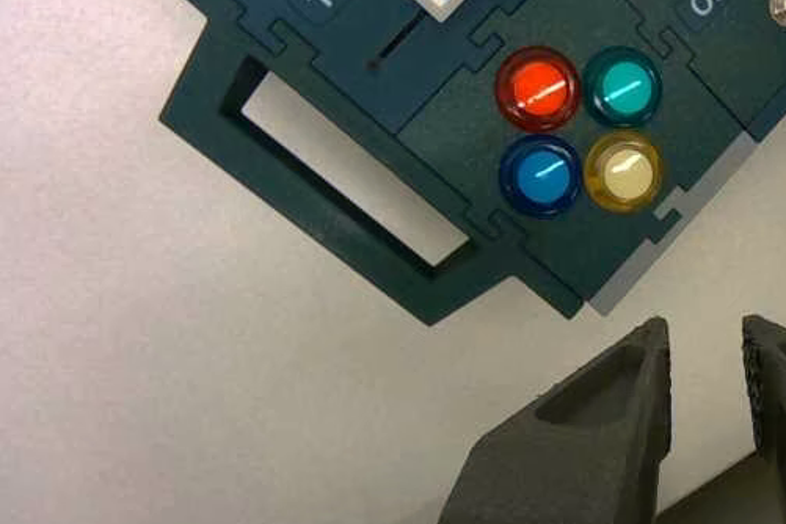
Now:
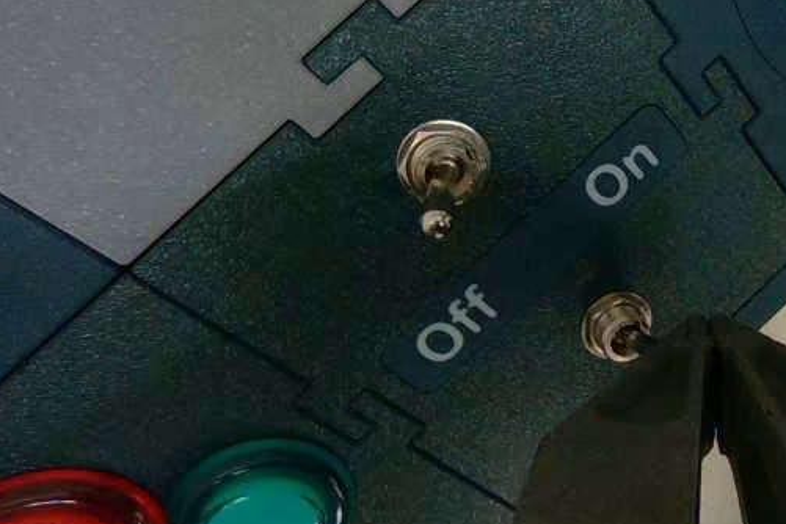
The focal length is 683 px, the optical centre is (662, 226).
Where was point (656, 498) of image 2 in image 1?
on the gripper
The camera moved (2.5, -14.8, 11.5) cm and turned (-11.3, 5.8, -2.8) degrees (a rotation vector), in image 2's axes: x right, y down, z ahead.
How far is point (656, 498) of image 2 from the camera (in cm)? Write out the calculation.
Match in image 1: it moves with the camera, so can't triangulate
Estimated depth ≈ 7.2 cm
